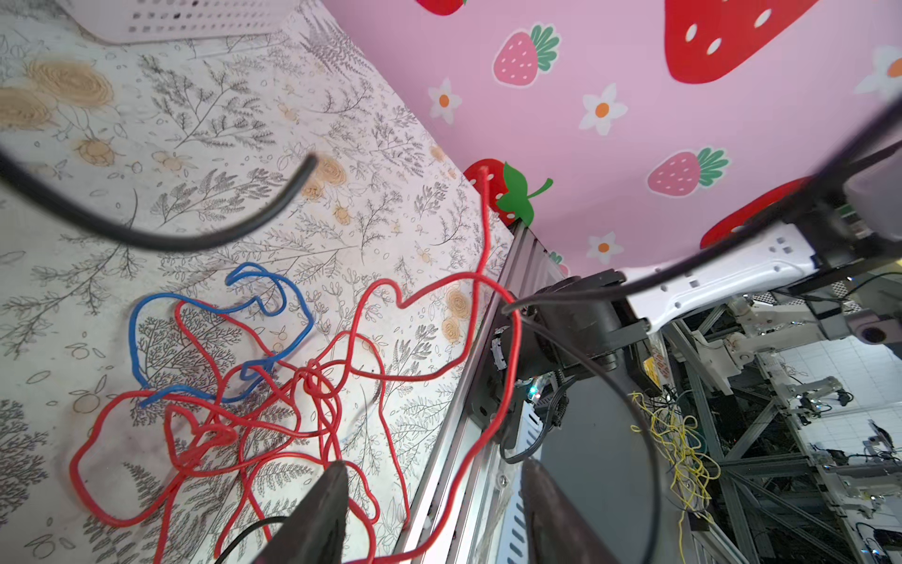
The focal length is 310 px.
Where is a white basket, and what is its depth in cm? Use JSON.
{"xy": [117, 20], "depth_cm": 22.6}
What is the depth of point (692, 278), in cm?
30.0
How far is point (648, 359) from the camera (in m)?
0.665
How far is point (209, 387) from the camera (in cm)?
19.6
